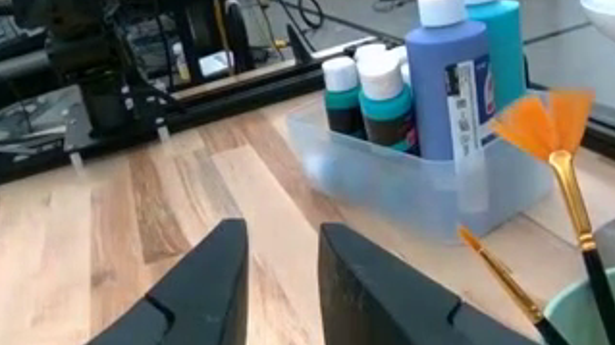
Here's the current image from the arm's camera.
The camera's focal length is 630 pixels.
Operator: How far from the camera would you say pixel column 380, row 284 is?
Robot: It's about 8.1 centimeters away.
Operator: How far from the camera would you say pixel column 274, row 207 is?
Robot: It's about 52.8 centimeters away.
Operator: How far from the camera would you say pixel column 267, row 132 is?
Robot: It's about 69.4 centimeters away.
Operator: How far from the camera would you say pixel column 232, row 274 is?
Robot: It's about 8.2 centimeters away.
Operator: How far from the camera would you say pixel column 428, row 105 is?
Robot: It's about 40.9 centimeters away.
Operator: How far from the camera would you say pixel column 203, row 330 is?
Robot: It's about 6.7 centimeters away.
